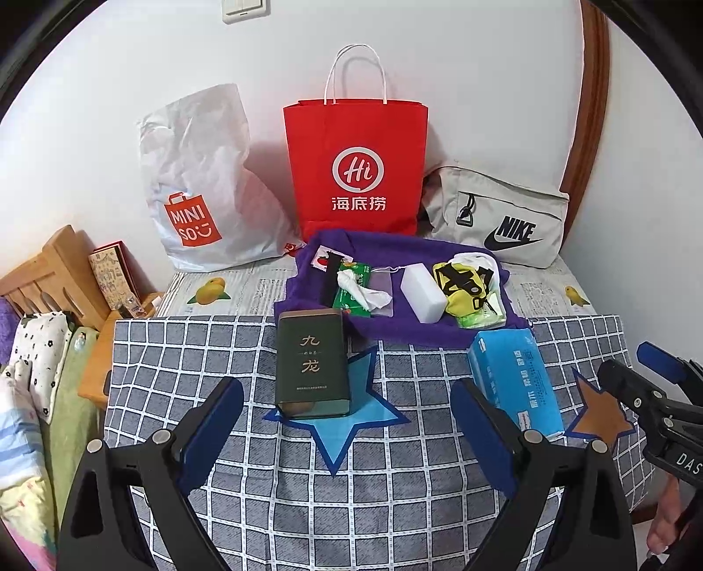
Q: If something struck the yellow pouch on its right as seen in the photo, would the yellow pouch move toward the edge or the middle of the frame? Answer in JSON.
A: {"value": "the middle"}
Q: Sweeping sideways from the photo's centre, which direction gets you to the yellow pouch before you hit the edge, left or right? Answer in JSON.
A: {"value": "right"}
